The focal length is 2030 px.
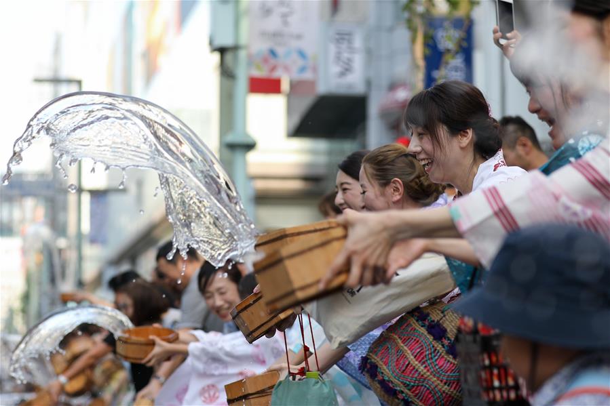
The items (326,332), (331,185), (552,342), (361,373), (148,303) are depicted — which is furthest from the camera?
(331,185)

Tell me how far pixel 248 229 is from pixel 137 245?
2174 inches

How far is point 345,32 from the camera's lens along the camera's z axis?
30102 mm

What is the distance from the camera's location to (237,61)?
1698 cm

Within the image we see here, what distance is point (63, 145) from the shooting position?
7.74 m

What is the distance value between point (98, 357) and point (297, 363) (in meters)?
8.27

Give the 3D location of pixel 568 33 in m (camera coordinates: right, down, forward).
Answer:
(0.66, -0.42, 5.06)

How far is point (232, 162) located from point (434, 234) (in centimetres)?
1203

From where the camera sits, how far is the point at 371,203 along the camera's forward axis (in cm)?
808

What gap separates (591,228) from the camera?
179 inches

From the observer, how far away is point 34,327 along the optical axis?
14596 millimetres

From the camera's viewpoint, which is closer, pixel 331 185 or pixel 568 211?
pixel 568 211

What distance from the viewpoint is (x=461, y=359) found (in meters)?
5.00

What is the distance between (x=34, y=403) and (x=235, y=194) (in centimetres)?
982

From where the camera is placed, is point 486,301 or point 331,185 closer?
point 486,301

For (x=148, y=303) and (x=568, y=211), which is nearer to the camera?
(x=568, y=211)

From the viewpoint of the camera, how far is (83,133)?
7711mm

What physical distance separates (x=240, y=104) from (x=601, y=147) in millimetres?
12279

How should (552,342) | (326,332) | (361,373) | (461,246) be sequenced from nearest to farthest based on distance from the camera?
(552,342)
(461,246)
(326,332)
(361,373)

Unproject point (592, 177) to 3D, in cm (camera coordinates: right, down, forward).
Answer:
(66, -6, 462)

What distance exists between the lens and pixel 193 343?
36.0 ft

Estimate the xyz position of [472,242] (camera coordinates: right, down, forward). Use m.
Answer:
(0.39, 0.09, 4.66)

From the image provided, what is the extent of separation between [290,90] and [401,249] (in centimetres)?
3516
